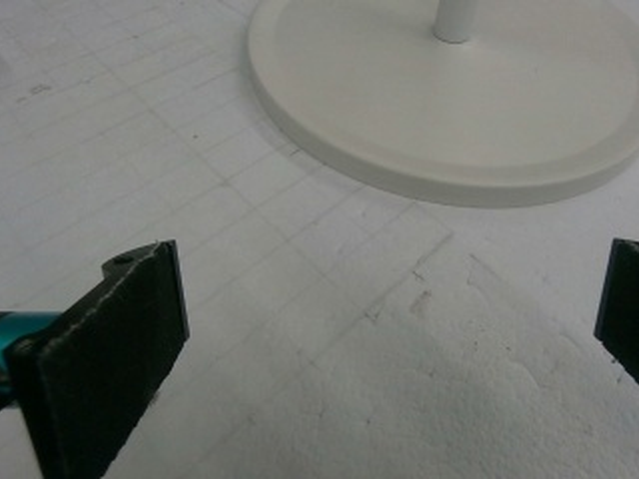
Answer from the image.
Tell me the distance from the camera to the point at <164, 384>.
12.8 cm.
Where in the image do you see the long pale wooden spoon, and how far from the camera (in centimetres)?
No long pale wooden spoon visible.
depth check: the point at <170, 212> vs the point at <404, 400>, which is farther
The point at <170, 212>.
Do you see a stand anywhere? Return a boolean.
True
